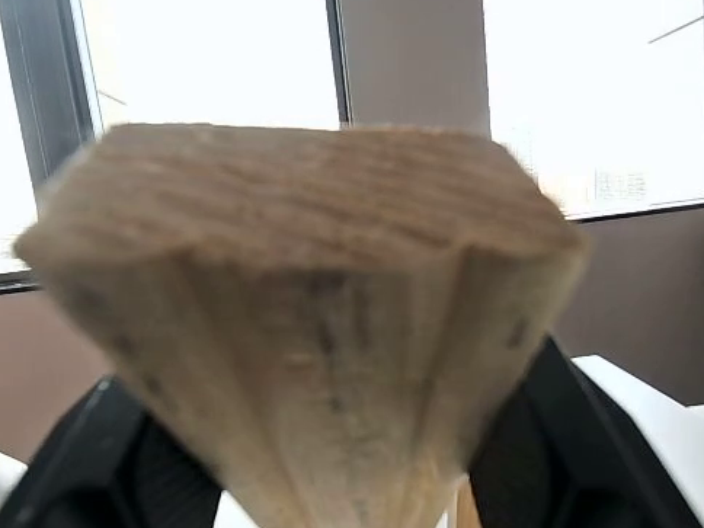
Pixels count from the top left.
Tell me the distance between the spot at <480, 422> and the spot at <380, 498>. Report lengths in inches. 0.9 inches
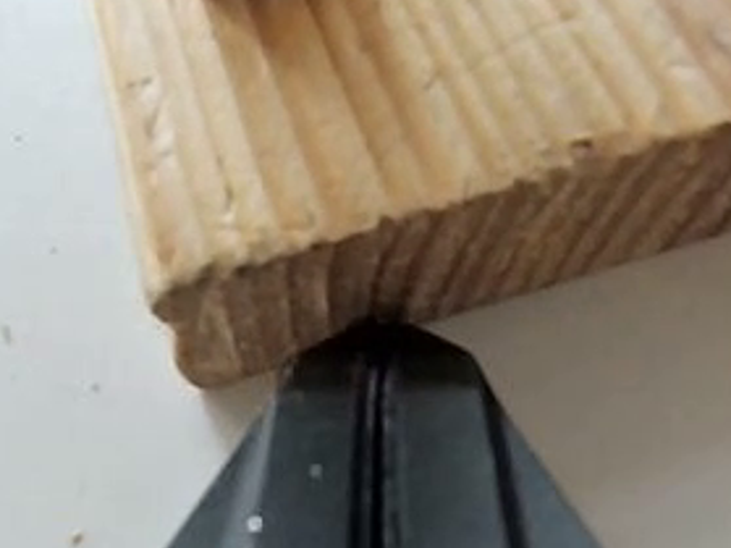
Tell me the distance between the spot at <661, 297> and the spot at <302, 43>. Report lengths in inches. 2.0 inches
